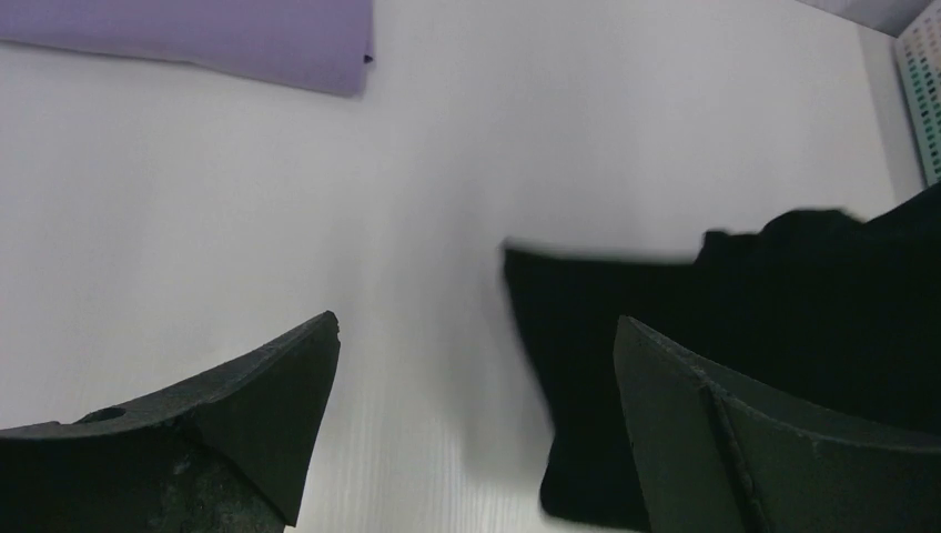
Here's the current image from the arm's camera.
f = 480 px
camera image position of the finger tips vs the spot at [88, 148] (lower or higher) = lower
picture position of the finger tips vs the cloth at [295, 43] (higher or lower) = lower
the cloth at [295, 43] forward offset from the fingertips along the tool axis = 25.7 centimeters
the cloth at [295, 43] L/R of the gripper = left
